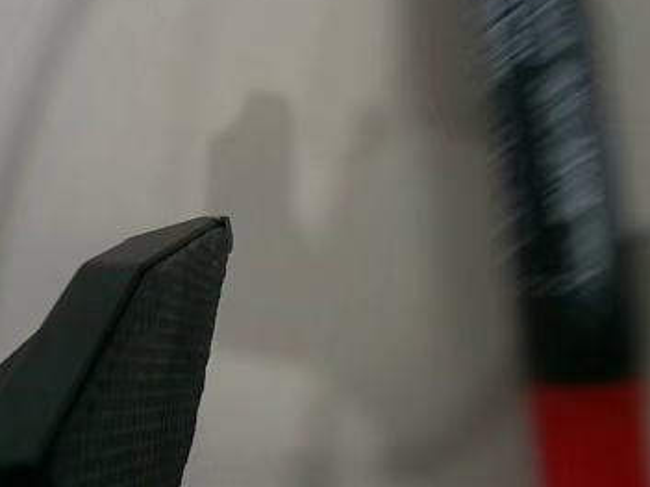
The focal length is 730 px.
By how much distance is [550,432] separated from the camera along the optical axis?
0.110 metres

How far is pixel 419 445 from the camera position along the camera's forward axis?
0.414ft

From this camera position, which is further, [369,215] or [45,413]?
[369,215]

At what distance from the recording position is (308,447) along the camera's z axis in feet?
0.440

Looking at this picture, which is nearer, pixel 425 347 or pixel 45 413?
pixel 45 413

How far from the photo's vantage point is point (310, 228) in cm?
13.2

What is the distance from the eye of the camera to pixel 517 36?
0.105 meters

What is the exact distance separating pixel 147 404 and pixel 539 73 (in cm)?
6.9

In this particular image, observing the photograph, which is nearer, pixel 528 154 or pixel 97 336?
pixel 97 336

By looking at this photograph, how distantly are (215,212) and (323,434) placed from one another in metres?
0.045

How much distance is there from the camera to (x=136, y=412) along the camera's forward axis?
0.077m

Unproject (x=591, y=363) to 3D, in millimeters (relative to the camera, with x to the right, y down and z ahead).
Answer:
(40, 18, 106)

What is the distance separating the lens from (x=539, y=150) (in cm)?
10.5

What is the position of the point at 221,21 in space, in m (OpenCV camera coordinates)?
(-0.019, -0.042, 0.139)

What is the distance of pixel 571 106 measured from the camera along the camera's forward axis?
0.339 feet

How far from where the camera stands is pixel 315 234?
5.18 inches

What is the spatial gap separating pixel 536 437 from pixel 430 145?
5.1cm

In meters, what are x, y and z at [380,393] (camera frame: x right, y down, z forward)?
(0.010, 0.026, 0.128)

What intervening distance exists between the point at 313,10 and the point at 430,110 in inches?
1.17

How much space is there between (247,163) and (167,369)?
0.195 ft
